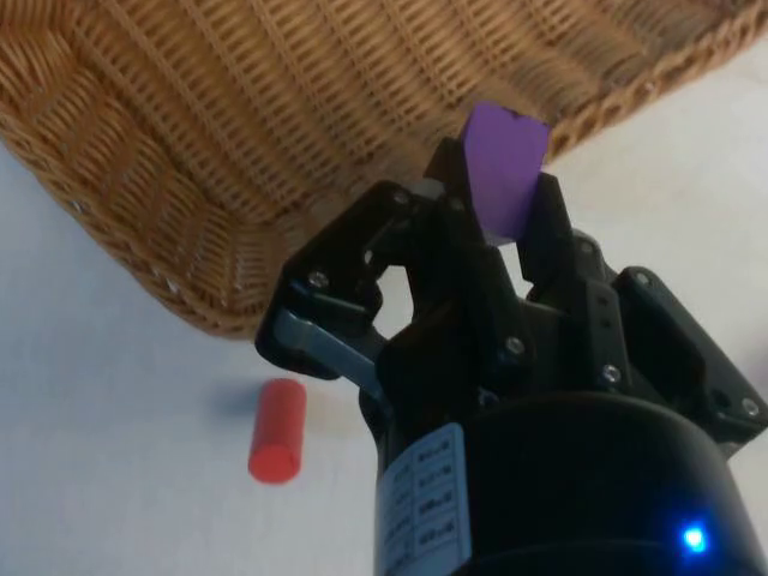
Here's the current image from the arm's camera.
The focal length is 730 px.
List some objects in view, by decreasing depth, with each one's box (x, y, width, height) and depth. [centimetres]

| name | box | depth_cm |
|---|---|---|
| red cylinder | [248, 379, 58, 105] | 39.5 |
| brown wicker basket | [0, 0, 768, 337] | 35.2 |

